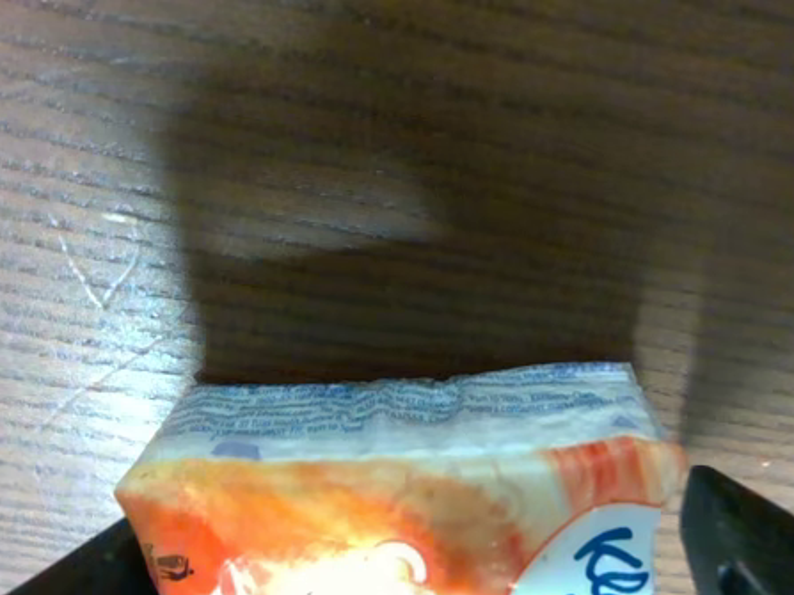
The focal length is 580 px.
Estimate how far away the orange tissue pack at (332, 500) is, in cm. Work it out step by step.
Physical size ≈ 6.8 cm
Edges: (118, 500), (665, 500)
Size in pixels = 665 - 118 = 547 px
Depth = focal length · physical size / size in pixels = 580 · 6.8 / 547 = 7.2 cm
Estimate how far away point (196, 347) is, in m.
0.092
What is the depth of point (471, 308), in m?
0.091
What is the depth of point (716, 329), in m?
0.095
